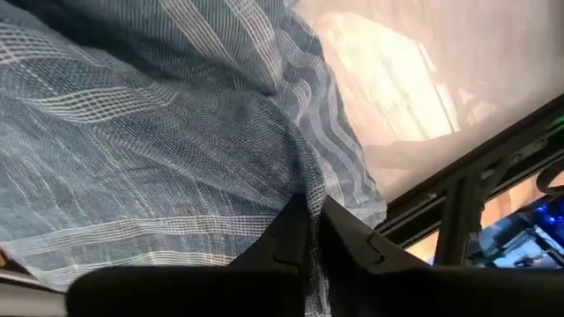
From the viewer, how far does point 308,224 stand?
8.0 cm

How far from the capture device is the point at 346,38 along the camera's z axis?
16.4 centimetres

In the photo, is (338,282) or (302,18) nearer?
(338,282)

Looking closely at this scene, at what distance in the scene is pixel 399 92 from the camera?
0.197m

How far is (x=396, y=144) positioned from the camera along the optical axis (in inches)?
9.10

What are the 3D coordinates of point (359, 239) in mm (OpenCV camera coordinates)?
(19, 19, 70)

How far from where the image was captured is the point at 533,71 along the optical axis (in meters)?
0.216

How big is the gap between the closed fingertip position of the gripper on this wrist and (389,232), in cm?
20.1

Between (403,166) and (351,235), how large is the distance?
201 millimetres

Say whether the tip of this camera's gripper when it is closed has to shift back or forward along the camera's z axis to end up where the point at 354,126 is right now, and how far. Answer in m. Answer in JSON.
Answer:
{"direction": "forward", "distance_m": 0.098}

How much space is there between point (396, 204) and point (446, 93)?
114 millimetres

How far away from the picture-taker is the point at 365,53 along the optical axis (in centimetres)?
17.2

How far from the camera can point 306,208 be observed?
0.091 metres

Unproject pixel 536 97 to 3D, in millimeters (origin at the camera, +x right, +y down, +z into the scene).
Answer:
(211, -52, 235)

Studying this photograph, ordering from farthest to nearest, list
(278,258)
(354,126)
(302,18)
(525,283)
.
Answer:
(354,126) → (302,18) → (278,258) → (525,283)

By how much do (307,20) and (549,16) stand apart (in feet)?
0.548

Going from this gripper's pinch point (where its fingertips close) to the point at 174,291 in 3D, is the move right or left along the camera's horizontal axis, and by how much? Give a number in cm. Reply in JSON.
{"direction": "left", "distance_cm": 2.4}

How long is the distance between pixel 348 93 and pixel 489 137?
0.522 ft

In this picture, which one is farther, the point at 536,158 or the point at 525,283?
the point at 536,158

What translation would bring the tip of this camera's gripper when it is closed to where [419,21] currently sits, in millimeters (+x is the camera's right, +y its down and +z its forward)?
(70, -100, 58)

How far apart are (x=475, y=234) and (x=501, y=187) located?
0.083 metres

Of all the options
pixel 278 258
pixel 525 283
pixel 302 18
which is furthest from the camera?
pixel 302 18

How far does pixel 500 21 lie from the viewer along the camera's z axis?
0.592 feet

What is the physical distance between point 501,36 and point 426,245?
20.5cm

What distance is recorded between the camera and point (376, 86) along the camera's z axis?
190 mm

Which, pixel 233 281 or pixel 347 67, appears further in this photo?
pixel 347 67

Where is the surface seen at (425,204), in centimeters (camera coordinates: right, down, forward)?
(13.3, 4.2, 26.6)
